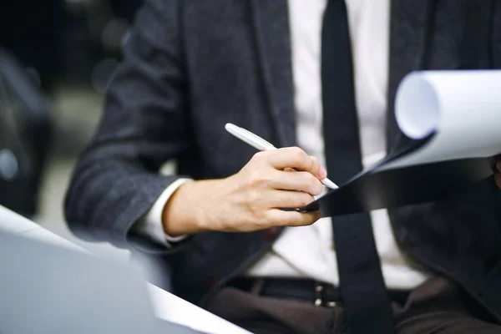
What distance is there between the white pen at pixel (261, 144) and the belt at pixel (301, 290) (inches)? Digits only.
8.9

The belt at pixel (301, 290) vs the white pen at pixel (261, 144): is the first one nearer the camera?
no

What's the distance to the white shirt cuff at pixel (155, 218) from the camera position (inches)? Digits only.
36.3

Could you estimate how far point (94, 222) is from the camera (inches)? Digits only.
38.2

